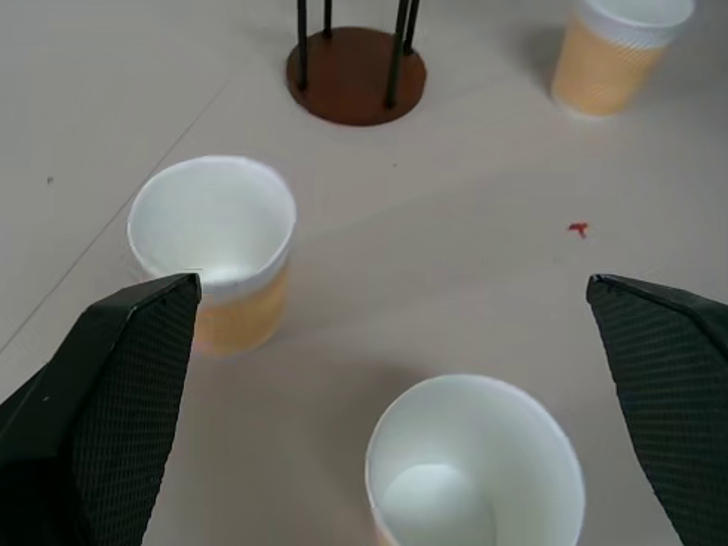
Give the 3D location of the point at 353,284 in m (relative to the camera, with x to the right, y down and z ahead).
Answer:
(-0.006, 0.006, 0.340)

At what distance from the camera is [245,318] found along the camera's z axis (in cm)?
27.6

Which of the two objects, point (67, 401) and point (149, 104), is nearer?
point (67, 401)

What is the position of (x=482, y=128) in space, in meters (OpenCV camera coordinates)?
(0.083, -0.102, 0.412)

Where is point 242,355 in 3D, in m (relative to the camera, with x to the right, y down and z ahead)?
(-0.065, 0.044, 0.314)

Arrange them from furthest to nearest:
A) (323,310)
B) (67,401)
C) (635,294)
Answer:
(323,310)
(635,294)
(67,401)

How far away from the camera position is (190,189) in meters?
0.28

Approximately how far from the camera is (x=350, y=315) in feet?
1.08

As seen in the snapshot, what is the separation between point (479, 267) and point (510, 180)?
75 millimetres

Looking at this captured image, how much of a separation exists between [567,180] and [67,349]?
369 mm

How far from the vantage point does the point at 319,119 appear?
411mm

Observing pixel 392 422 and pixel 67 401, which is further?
pixel 392 422

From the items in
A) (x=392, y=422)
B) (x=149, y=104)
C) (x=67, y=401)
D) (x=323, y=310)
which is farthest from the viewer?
(x=149, y=104)

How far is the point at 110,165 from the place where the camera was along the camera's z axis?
0.38 metres

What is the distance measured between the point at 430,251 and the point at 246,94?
0.19 meters

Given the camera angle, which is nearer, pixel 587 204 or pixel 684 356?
pixel 684 356

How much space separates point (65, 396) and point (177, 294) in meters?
0.03

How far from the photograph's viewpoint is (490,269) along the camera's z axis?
1.145ft

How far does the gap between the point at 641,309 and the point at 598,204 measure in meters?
0.31

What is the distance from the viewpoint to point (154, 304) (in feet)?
0.27

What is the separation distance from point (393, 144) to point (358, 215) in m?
0.07

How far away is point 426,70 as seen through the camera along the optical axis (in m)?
0.44

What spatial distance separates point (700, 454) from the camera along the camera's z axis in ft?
0.25
